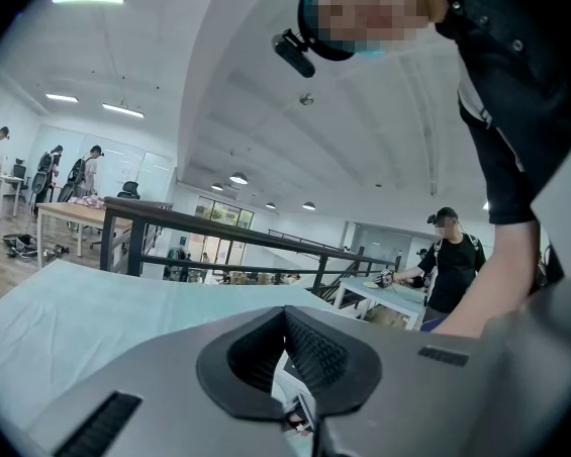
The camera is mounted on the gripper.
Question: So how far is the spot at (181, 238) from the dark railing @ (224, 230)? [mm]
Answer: That's roughly 6399mm.

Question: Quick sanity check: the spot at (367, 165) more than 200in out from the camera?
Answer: No.

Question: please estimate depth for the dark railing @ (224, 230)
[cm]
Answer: The depth is 73.8cm.

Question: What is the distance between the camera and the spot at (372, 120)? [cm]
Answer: Looks like 233.5cm.

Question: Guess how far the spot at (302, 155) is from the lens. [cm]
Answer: That's 417.7cm.

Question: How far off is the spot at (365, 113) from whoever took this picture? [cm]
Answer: 224.2cm or so.

